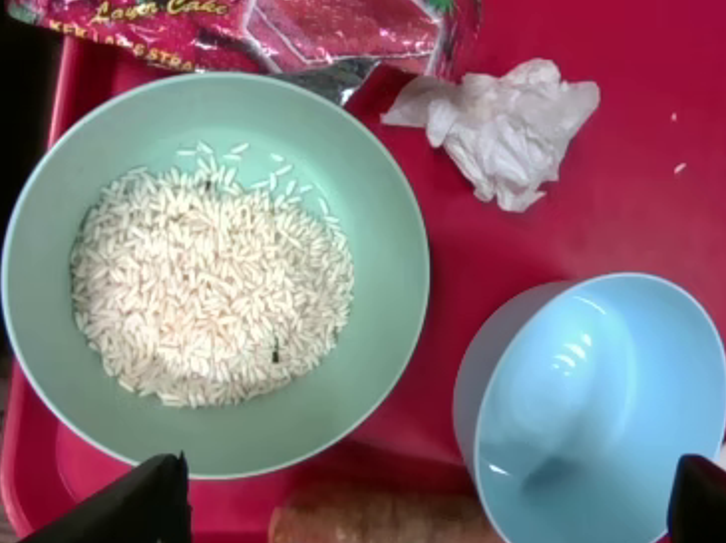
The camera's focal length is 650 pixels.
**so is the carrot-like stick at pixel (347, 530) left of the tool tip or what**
yes

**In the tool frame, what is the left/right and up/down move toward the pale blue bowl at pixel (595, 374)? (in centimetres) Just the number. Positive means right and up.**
[7.4, -10.5]

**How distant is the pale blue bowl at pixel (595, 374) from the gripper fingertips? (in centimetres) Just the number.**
21.4

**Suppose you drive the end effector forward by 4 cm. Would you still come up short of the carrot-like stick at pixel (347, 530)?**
yes

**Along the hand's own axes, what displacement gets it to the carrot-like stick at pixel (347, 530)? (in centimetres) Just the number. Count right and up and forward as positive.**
[-3.0, -10.9, 8.8]

